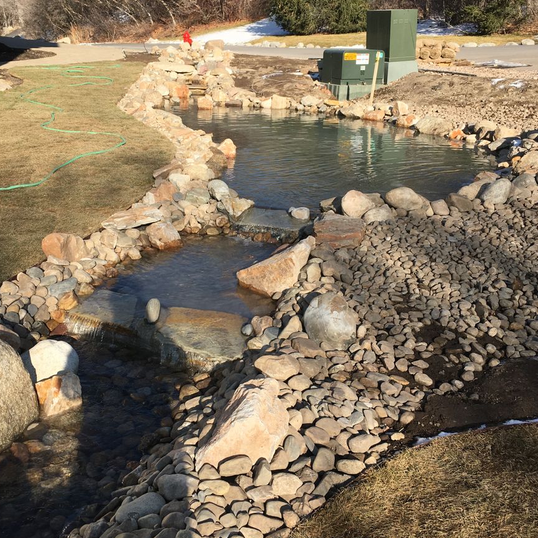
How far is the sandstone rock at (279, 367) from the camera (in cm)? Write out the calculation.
Edge pixels: (254, 365), (299, 365)
Physical size ~ 29.8 cm
Size in pixels = 299 - 254 = 45 px
Focal length ~ 630 px
Depth = focal length * physical size / size in pixels = 630 * 29.8 / 45 = 417.2 cm
